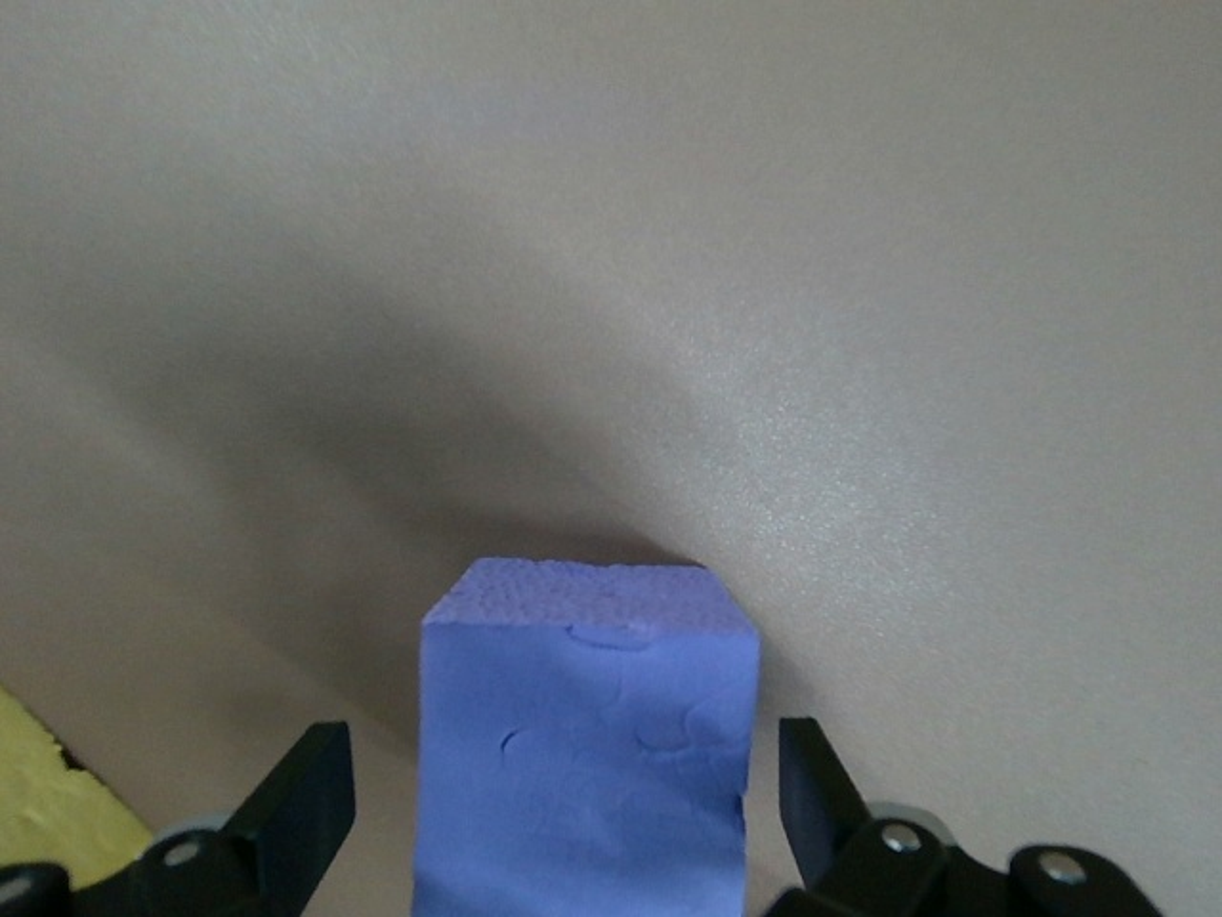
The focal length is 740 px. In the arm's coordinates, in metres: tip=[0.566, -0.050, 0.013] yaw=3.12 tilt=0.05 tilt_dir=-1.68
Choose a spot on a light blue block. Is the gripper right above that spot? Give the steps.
Light blue block: pixel (587, 692)
Where the gripper would land: (566, 730)
Error right in the picture ≈ 0.006 m
Error up in the picture ≈ 0.025 m
Picture right, in the arm's axes = (cos(yaw), sin(yaw)) = (cos(3.12), sin(3.12)) = (-1.000, 0.022)
Picture up, in the arm's axes = (-sin(yaw), cos(yaw)) = (-0.022, -1.000)
Move = error right · picture right + error up · picture up = 0.006 · (-1.000, 0.022) + 0.025 · (-0.022, -1.000) = (-0.007, -0.025) m
New position = tip + move = (0.566, -0.050) + (-0.007, -0.025) = (0.559, -0.075) m
Length of the move = √((-0.007)² + (-0.025)²) = 0.026 m
Lined up (within 0.02 m)? 0.026 ≥ 0.02, so no
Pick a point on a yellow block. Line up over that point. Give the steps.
Yellow block: pixel (62, 816)
Where the gripper would land: (566, 730)
Error right in the picture ≈ -0.119 m
Error up in the picture ≈ -0.023 m
Picture right, in the arm's axes = (cos(yaw), sin(yaw)) = (cos(3.12), sin(3.12)) = (-1.000, 0.022)
Picture up, in the arm's axes = (-sin(yaw), cos(yaw)) = (-0.022, -1.000)
Move = error right · picture right + error up · picture up = -0.119 · (-1.000, 0.022) + (-0.023) · (-0.022, -1.000) = (0.120, 0.020) m
New position = tip + move = (0.566, -0.050) + (0.120, 0.020) = (0.686, -0.030) m
Length of the move = √(0.120² + 0.020²) = 0.122 m
Lined up already (within 0.02 m)? 0.122 ≥ 0.02, so no
